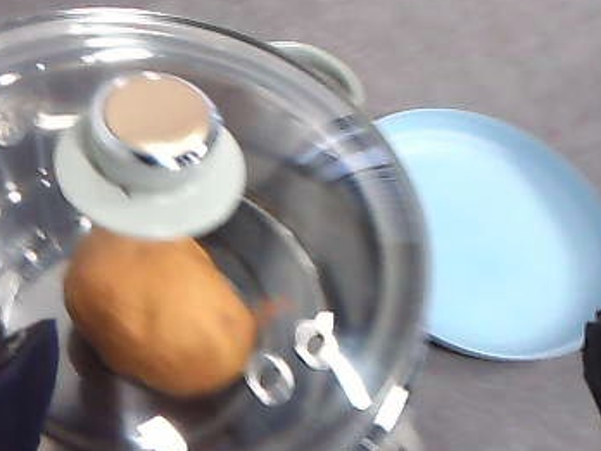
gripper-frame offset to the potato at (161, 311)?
Left by 7.1 cm, down by 10.0 cm, forward by 18.4 cm.
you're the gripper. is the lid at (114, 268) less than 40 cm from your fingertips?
Yes.
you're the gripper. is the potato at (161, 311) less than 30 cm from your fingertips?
Yes.
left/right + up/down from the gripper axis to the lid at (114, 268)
Left by 9.3 cm, down by 8.5 cm.
